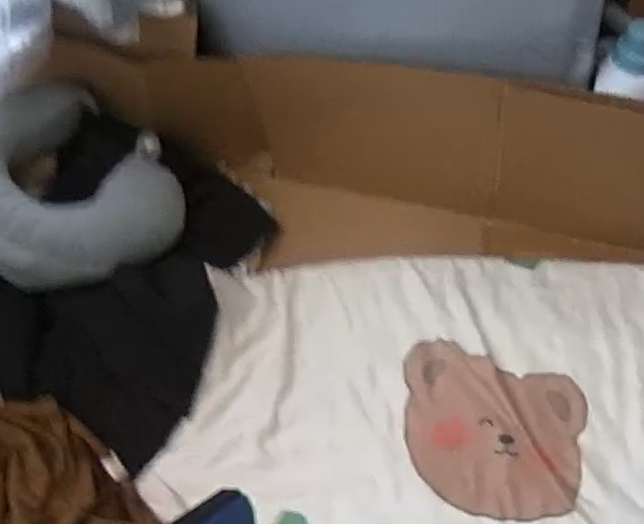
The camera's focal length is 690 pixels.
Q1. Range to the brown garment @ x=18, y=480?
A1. 63.7 centimeters

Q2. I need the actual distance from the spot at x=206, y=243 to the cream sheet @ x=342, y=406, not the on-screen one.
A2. 25.6 centimeters

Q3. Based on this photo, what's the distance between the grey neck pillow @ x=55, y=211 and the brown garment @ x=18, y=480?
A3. 27.8 centimeters

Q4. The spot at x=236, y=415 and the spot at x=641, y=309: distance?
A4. 47.2 centimeters

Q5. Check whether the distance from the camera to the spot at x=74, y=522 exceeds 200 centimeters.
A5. No

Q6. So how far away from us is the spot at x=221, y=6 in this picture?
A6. 73.2 centimeters

